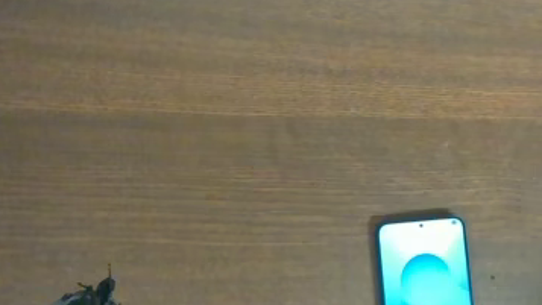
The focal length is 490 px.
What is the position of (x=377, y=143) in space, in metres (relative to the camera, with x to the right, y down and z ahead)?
(0.091, -0.008, 0.412)

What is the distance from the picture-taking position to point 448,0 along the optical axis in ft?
1.42

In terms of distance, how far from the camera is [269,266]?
0.39 m

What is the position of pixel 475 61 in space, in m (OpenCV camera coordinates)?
(0.187, -0.083, 0.426)

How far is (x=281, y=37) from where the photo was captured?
16.67 inches

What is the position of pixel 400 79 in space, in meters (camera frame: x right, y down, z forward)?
(0.114, -0.064, 0.421)

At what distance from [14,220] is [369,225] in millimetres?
267

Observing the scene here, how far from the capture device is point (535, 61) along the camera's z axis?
428mm

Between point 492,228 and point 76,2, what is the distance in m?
0.39

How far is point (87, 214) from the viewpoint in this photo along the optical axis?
0.40m

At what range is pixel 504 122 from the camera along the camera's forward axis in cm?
41.8

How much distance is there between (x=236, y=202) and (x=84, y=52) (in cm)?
16.9

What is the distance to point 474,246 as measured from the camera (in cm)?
40.1

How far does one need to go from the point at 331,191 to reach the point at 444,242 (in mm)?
102

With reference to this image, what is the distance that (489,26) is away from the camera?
0.43m

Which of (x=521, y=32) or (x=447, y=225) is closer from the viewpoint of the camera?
(x=447, y=225)

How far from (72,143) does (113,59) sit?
72 millimetres

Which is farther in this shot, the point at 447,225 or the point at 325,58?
the point at 325,58

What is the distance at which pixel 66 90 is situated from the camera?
41.2 cm

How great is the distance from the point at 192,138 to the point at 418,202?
19.3 cm
